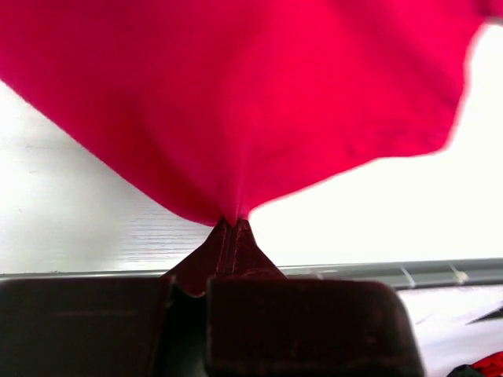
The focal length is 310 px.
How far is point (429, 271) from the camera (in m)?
0.281
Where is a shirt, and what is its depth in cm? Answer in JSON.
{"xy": [236, 94], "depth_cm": 12.3}
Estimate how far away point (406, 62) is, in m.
0.131
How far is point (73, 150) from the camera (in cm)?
12.6
